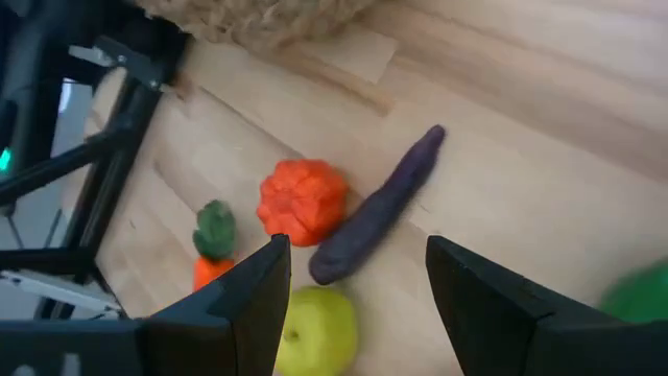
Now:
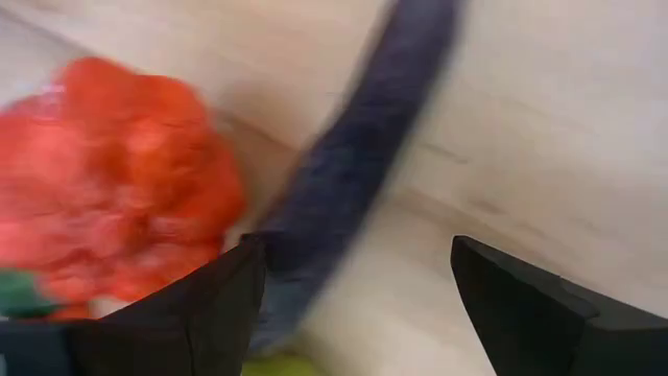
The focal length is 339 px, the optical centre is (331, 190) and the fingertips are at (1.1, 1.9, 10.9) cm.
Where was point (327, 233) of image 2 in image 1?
[371, 232]
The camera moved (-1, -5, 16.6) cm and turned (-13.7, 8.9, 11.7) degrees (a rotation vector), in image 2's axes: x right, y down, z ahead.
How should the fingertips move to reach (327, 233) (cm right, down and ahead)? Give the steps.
In image 1: (371, 232)
Lens distortion: small
Corrected for the turn = (371, 232) rotated by (13.7, -8.9, -11.7) degrees = (318, 147)
Shift in y = 147 - 233 = -86 px
Pixels from centre = 147 - 190 = -43 px
Depth = (focal length * move down - pixels from centre * move ahead) / shift = (339 * (-5) - (-43) * 16.6) / (-86) = (-1695 - (-713.8)) / (-86) = -981.2 / (-86) = 11.4 cm
Right of the camera = (x - centre x) * depth / focal length = (327 - 331) * 11.4 / 339 = -0.1 cm
Down from the camera = (y - centre y) * depth / focal length = (233 - 190) * 11.4 / 339 = 1.4 cm
Offset = (right, down, depth) - fingertips = (-0.1, 1.4, 11.4) - (1.1, 1.9, 10.9) = (-1.2, -0.5, 0.5) cm
Would the fingertips close on that exact spot? maybe
